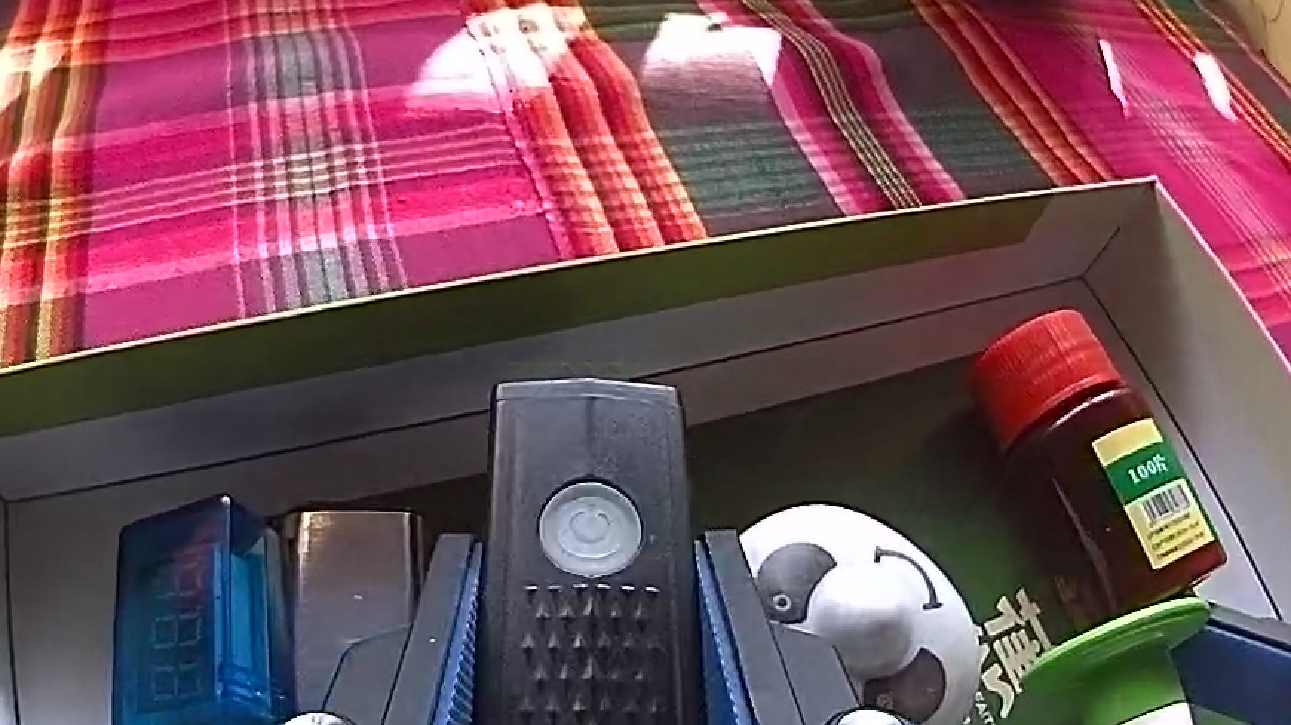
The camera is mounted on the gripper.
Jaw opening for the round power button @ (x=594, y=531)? About 1.3cm
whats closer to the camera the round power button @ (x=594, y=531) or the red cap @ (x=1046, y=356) The round power button
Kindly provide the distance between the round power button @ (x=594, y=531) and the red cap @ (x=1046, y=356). About 9.2cm
